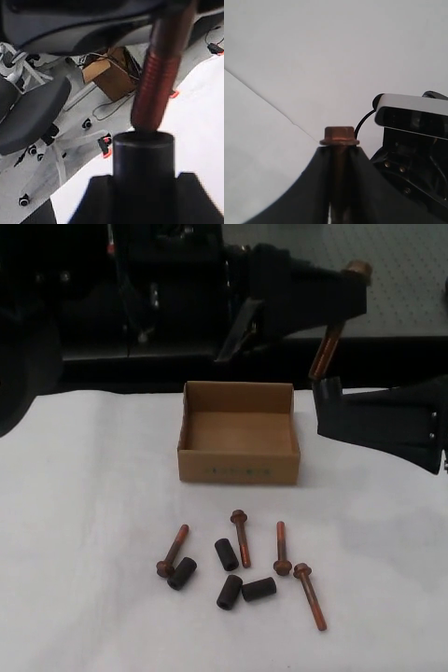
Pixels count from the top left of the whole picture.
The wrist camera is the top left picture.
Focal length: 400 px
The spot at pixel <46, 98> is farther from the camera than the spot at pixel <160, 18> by 213.9 centimetres.
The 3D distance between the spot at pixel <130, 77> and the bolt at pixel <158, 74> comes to 245.9 centimetres.
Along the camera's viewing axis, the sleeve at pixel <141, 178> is 10.5 centimetres out.
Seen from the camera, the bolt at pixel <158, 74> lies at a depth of 10.6 centimetres.
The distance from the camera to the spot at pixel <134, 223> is 10.6 centimetres.
